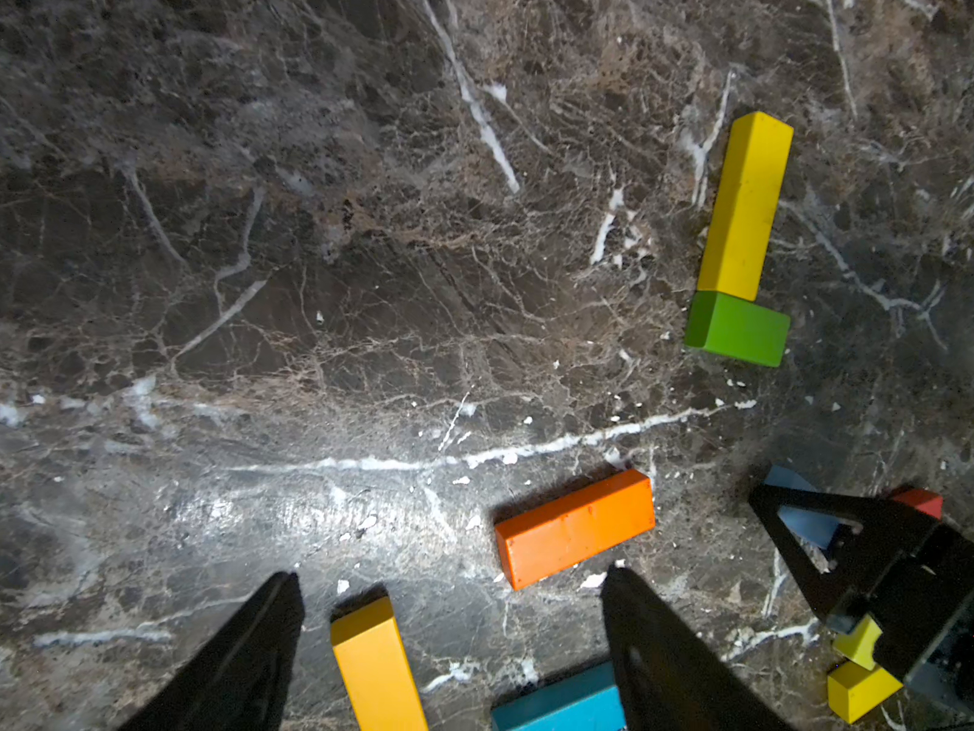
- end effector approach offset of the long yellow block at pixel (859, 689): 4.2 in
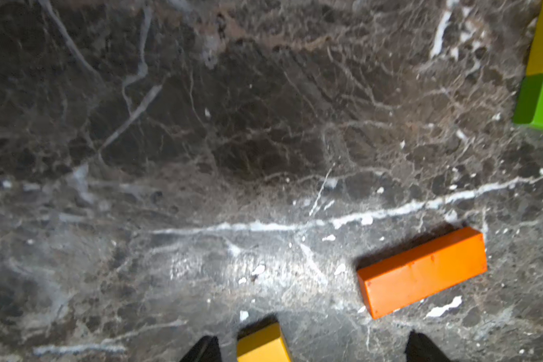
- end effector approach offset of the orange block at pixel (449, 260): 3.1 in
